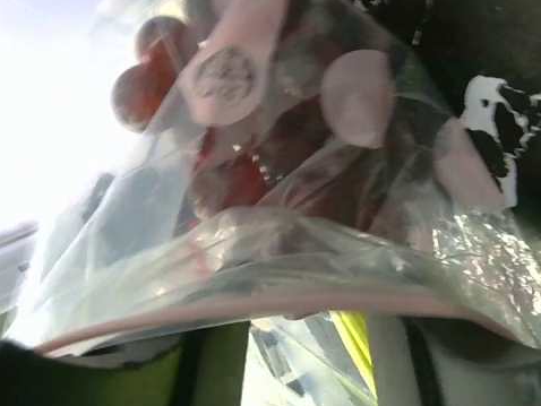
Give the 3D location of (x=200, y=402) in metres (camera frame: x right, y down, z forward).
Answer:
(-0.012, 0.035, 0.080)

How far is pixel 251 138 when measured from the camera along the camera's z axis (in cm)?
11.7

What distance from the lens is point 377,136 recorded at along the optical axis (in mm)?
116

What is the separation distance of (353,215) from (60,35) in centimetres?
64.5

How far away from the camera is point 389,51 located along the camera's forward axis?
0.126 m

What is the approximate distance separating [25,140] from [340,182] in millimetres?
717

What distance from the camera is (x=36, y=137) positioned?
28.01 inches

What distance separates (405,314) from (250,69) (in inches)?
2.91

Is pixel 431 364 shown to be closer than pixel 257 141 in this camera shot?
Yes

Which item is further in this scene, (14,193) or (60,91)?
(14,193)

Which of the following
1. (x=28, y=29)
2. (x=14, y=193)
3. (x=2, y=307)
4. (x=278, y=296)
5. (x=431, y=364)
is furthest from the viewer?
(x=14, y=193)

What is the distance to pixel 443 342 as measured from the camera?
0.072m

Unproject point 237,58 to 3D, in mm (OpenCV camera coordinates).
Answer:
(-9, -39, 120)

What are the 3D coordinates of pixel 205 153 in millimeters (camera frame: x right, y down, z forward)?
(-17, -13, 118)

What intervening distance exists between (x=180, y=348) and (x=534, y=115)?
0.287ft

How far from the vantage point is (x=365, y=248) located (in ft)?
0.347

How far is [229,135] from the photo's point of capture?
117 millimetres

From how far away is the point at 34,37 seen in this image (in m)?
0.615

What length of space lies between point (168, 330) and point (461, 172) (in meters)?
0.086

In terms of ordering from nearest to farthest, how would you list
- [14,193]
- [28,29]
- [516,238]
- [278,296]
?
[278,296], [516,238], [28,29], [14,193]

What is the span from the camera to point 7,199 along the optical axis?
731mm

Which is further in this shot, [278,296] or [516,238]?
[516,238]
